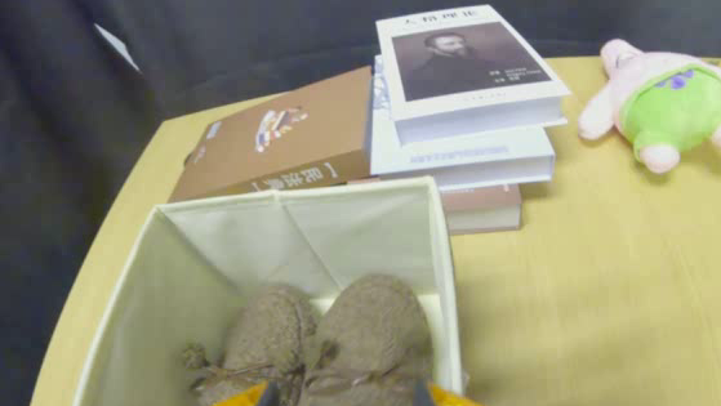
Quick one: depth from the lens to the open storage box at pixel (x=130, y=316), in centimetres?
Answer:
About 22.9 cm from the camera.
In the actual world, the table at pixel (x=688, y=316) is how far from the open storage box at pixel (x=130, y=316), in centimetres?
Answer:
About 43.9 cm apart.
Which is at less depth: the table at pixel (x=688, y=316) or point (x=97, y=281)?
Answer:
The table at pixel (x=688, y=316), by the look of it.
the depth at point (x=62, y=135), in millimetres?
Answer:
Its depth is about 628 mm.
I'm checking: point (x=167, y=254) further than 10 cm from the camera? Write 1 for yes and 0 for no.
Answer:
1
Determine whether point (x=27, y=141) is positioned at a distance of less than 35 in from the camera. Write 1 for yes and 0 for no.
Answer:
1
